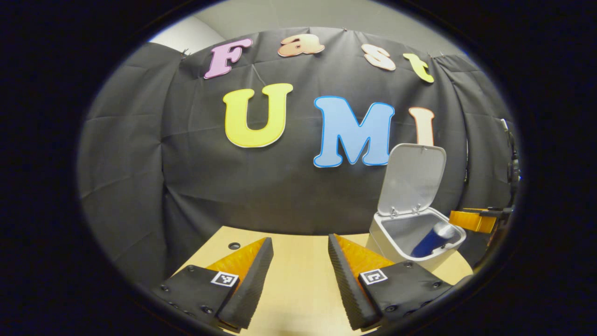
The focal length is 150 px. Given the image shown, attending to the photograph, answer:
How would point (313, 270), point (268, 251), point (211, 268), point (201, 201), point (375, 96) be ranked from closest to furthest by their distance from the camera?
point (211, 268) < point (268, 251) < point (313, 270) < point (375, 96) < point (201, 201)

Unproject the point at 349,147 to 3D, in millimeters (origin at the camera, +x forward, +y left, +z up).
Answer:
(556, -203, 111)

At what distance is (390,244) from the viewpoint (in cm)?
20.6

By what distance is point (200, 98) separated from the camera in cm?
57.3

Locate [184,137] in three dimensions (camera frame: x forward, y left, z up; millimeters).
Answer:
(596, 584, 201)

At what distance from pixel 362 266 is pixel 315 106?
2.022 ft

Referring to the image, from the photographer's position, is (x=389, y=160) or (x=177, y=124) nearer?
(x=389, y=160)

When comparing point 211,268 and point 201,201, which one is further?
point 201,201

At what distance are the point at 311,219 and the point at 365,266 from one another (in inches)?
22.42

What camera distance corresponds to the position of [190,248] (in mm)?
694

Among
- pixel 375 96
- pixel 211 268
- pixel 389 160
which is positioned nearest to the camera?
pixel 211 268

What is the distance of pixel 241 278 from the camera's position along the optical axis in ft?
0.230

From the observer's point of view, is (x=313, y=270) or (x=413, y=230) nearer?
(x=413, y=230)

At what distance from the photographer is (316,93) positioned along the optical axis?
0.551 metres

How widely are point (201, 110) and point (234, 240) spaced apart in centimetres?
73.7

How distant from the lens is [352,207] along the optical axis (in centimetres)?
59.8

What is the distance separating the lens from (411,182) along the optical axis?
0.290m

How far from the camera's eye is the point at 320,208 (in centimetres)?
61.3

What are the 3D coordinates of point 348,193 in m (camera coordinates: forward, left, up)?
(0.590, -0.211, -0.103)

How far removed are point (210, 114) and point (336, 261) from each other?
773 mm

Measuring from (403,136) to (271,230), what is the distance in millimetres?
790

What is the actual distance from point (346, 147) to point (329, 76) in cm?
38.5

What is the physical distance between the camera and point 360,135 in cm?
54.7
